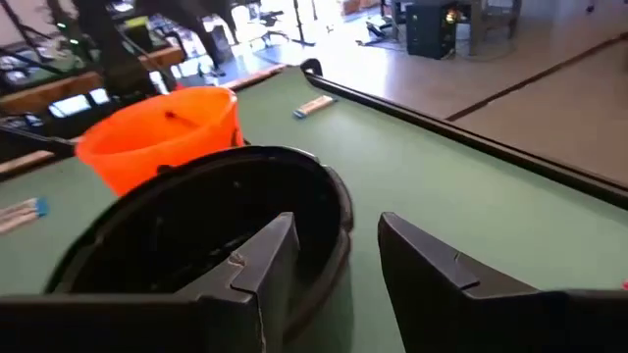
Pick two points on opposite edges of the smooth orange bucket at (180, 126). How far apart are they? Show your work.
True span ≈ 15.7 cm
Edges: (90, 165), (236, 104)
Span in pixels = sqrt((236 - 90)^2 + (165 - 104)^2) = 158 px
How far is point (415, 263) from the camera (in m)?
0.078
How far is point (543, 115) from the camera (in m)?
2.066
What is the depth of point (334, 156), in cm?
47.6
